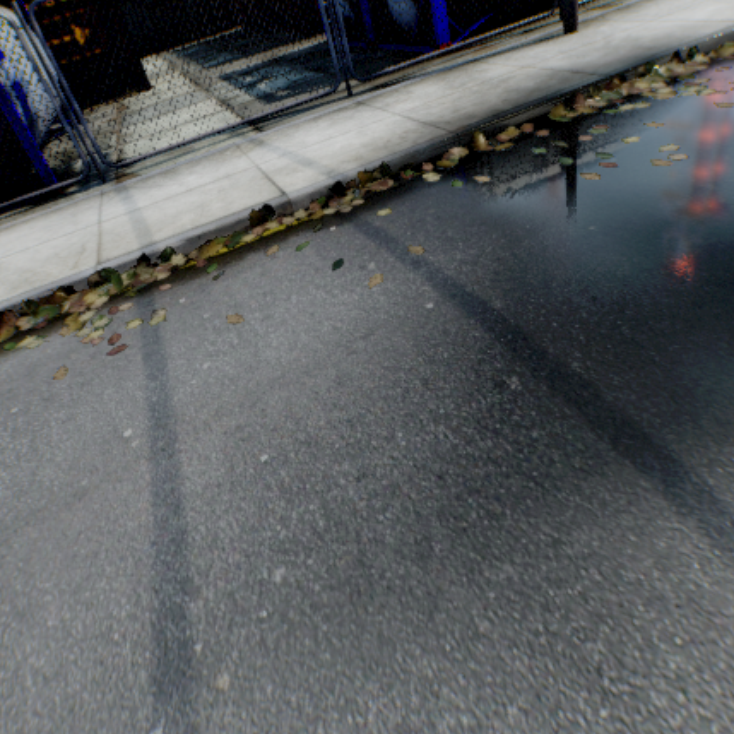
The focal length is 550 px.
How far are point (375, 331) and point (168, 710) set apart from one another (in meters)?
2.18

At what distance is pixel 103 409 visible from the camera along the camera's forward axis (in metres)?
3.41

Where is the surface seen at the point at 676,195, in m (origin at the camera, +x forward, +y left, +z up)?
(3.87, -2.16, 1.20)

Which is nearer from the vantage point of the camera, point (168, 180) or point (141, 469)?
point (141, 469)

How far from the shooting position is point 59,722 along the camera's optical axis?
1.96 meters

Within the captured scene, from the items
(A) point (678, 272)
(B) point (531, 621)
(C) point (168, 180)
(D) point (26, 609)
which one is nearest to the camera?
(B) point (531, 621)

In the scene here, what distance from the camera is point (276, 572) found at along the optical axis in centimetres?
224

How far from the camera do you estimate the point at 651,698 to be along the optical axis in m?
1.66

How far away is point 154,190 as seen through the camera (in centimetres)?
643

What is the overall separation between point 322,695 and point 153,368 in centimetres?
247

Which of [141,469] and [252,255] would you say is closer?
[141,469]

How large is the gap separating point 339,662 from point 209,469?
1.22 metres

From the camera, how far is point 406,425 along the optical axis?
2.72m

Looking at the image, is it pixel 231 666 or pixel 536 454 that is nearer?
pixel 231 666

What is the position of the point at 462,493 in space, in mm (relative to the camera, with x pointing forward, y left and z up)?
(2340, -396, -523)

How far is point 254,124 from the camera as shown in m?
8.07

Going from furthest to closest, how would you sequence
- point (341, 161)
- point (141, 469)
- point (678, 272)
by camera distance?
point (341, 161) > point (678, 272) > point (141, 469)

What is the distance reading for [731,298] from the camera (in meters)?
2.91

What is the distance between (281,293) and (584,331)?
7.05 feet

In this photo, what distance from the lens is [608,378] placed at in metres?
2.66

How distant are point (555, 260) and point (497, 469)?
1.76m

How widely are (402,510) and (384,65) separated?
907 cm

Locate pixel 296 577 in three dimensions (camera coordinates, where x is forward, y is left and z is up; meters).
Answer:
(2.20, 0.28, -0.83)
